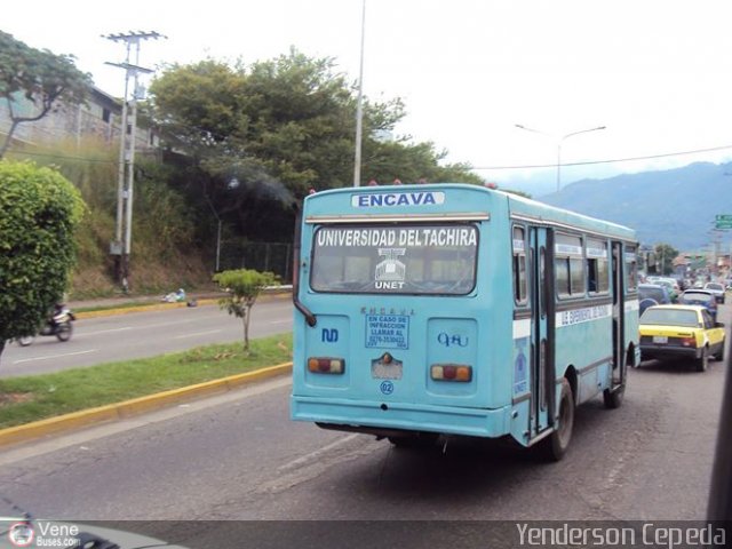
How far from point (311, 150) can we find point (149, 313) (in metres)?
13.2

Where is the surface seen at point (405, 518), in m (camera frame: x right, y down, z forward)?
(0.31, 1.89, 5.50)

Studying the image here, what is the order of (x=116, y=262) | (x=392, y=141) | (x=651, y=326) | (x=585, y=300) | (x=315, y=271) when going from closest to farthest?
(x=315, y=271), (x=585, y=300), (x=651, y=326), (x=116, y=262), (x=392, y=141)

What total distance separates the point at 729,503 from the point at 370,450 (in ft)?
19.9

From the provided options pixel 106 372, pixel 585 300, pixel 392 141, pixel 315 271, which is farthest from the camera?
pixel 392 141

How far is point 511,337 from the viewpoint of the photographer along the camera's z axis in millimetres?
5988

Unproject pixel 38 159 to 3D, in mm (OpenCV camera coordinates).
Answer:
(-13432, -4712, 29141)

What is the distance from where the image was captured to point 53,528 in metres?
2.84

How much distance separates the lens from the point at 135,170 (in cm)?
3350

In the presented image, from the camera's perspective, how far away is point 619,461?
7.29m

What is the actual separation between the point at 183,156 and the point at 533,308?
103 feet

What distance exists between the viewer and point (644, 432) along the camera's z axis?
8.72 metres

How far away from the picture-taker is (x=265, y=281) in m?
13.2

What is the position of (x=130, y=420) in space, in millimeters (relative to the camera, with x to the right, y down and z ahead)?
(-2932, 1819, 8867)

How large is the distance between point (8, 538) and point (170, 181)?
1356 inches

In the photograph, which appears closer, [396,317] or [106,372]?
[396,317]

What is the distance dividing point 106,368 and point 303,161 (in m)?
23.9

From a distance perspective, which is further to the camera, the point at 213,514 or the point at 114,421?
the point at 114,421

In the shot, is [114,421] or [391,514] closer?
[391,514]

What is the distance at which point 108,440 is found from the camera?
25.7 ft

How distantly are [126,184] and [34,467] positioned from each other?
78.4ft

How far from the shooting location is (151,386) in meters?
10.1

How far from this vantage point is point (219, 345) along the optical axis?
46.4 feet
